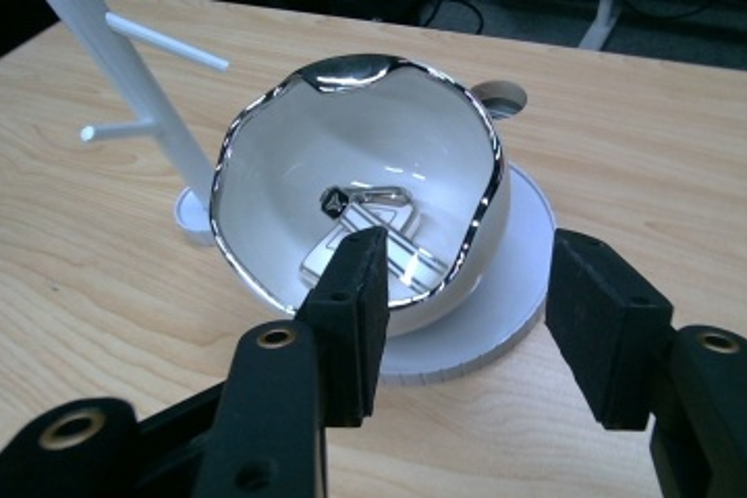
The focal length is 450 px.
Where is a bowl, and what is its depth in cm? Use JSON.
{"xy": [362, 148], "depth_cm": 26.2}
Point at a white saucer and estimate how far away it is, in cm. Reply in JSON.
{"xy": [432, 355], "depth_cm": 22.5}
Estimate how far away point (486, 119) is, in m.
0.19
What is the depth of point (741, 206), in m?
0.27
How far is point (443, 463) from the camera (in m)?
0.21
